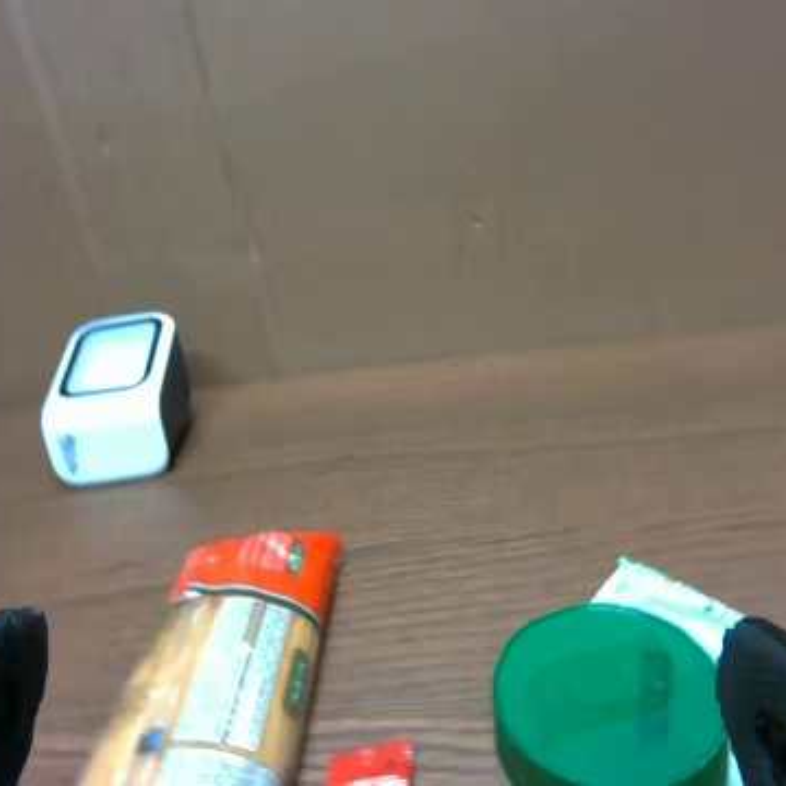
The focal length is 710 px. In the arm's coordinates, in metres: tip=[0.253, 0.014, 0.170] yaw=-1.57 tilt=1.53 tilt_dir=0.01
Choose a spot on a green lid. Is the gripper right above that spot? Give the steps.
Green lid: pixel (608, 697)
Going straight down, the gripper lands: below the picture
Gap right in the picture ≈ 0.047 m
Gap up in the picture ≈ 0.066 m
Picture right, in the arm's axes = (cos(yaw), sin(yaw)) = (cos(-1.57), sin(-1.57)) = (0.001, -1.000)
Picture up, in the arm's axes = (-sin(yaw), cos(yaw)) = (1.000, 0.001)
Move = gap right × picture right + gap up × picture up = 0.047 × (0.001, -1.000) + 0.066 × (1.000, 0.001) = (0.066, -0.047) m
Target = tip + move = (0.253, 0.014) + (0.066, -0.047) = (0.319, -0.033) m
Length of the move = √(0.066² + (-0.047)²) = 0.081 m
Lined up (within 0.02 m)? 0.081 ≥ 0.02, so no
